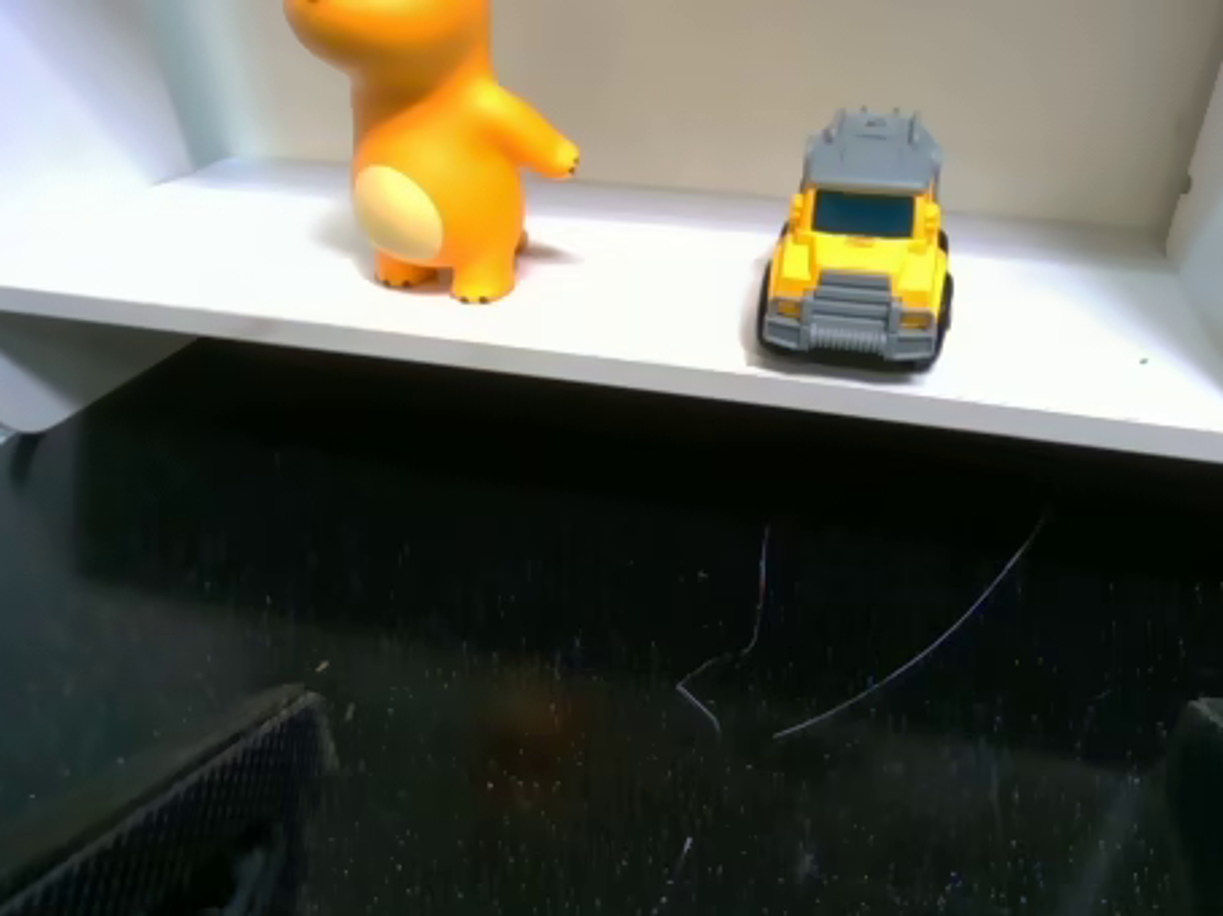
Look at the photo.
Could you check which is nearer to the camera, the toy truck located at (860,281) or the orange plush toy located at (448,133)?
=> The toy truck.
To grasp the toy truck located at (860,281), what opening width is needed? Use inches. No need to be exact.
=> 2 inches.
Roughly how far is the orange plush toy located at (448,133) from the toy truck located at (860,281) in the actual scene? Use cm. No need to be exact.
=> 16 centimetres.
